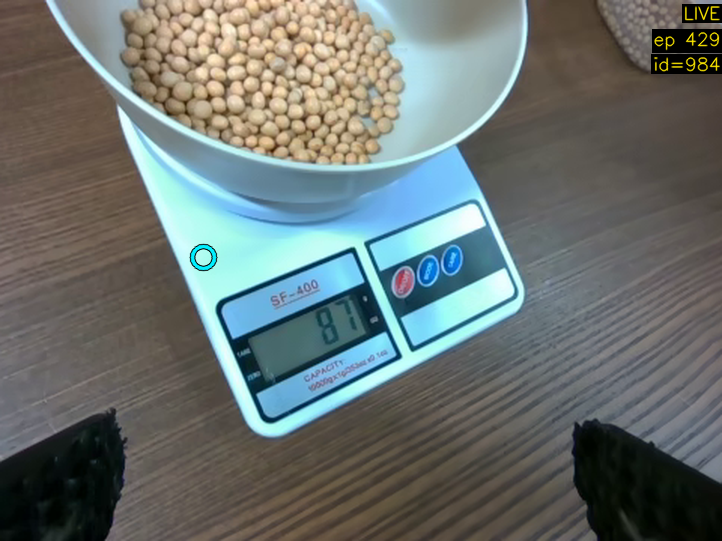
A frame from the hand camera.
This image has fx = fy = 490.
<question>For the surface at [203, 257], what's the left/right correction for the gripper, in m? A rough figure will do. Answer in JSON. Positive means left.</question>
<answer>{"left_m": 0.07}</answer>
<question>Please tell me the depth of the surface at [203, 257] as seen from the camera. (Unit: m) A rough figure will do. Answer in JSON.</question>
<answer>{"value_m": 0.21}</answer>
